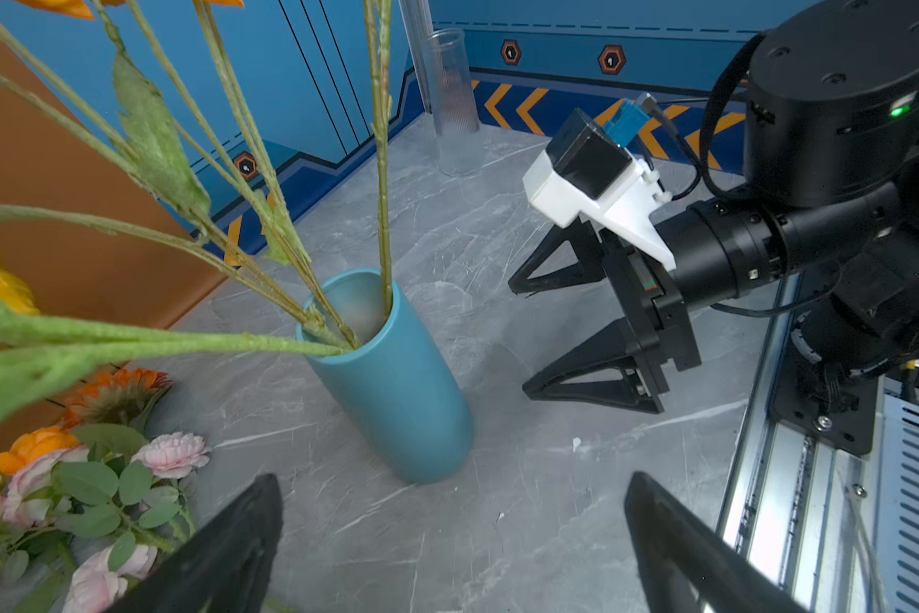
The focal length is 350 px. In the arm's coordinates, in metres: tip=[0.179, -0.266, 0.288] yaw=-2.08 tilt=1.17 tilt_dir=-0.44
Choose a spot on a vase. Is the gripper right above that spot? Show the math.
Vase: pixel (391, 381)
Spot straight below the gripper: (504, 574)
Gap right in the picture ≈ -0.055 m
Gap up in the picture ≈ 0.085 m
Picture right, in the arm's axes = (cos(yaw), sin(yaw)) = (cos(-2.08), sin(-2.08)) = (-0.487, -0.873)
Picture up, in the arm's axes = (-sin(yaw), cos(yaw)) = (0.873, -0.487)
Move = gap right · picture right + gap up · picture up = -0.055 · (-0.487, -0.873) + 0.085 · (0.873, -0.487) = (0.101, 0.007) m
New position = tip + move = (0.179, -0.266) + (0.101, 0.007) = (0.280, -0.259) m
Distance to move = √(0.101² + 0.007²) = 0.101 m
Lined up (within 0.02 m)? 0.101 ≥ 0.02, so no
